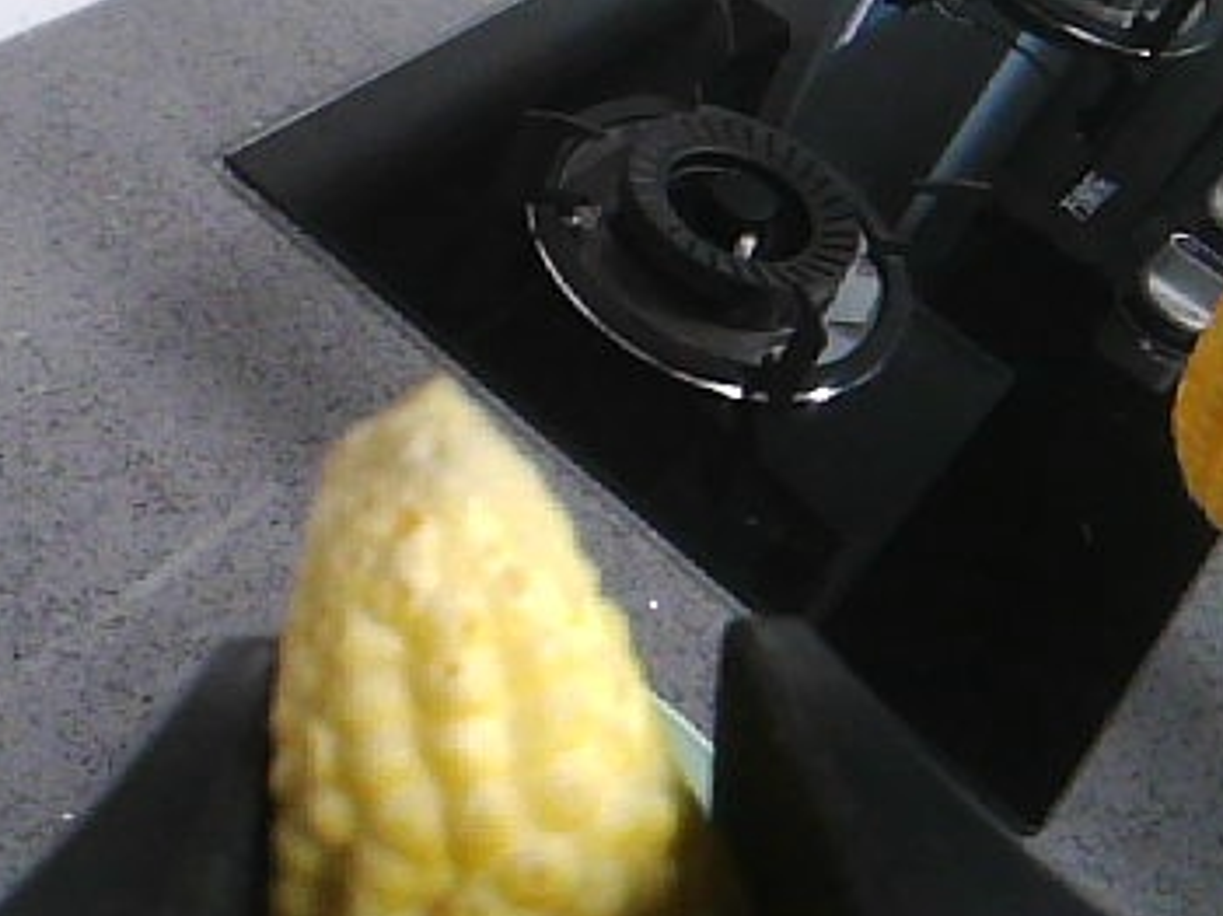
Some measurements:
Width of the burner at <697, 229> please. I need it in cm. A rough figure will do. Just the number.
17
